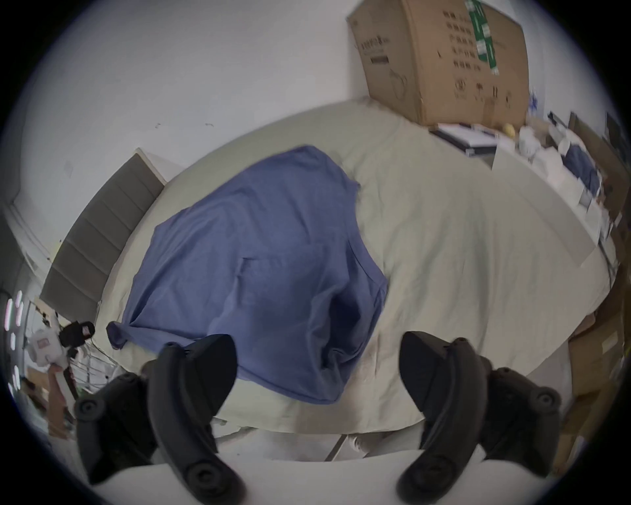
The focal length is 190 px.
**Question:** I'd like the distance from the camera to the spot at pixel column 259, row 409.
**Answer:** 6.2 in.

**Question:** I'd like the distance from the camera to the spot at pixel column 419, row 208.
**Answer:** 9.9 in.

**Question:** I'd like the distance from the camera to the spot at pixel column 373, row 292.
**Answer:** 7.9 in.

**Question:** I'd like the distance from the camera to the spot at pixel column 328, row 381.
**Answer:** 6.1 in.

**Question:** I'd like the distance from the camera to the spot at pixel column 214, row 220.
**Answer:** 15.3 in.

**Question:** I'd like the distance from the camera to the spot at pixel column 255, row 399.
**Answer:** 6.5 in.

